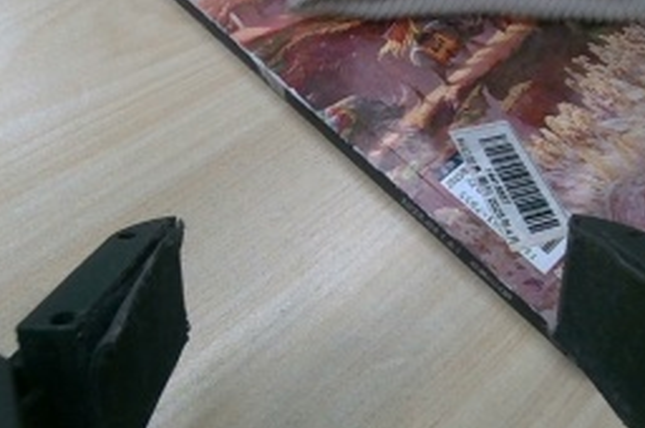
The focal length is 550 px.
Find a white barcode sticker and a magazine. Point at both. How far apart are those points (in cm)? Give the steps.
White barcode sticker: pixel (525, 207), depth ≈ 14.6 cm
Magazine: pixel (520, 122), depth ≈ 16.2 cm
Gap in the image plane ≈ 2.6 cm
Depth gap = 16.2 - 14.6 = 1.6 cm
Distance = sqrt(gap in the image plane^2 + depth gap^2) = sqrt(2.6^2 + 1.6^2) = 3.1 cm
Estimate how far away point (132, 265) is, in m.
0.078
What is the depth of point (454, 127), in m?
0.159
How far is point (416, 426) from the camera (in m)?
0.123
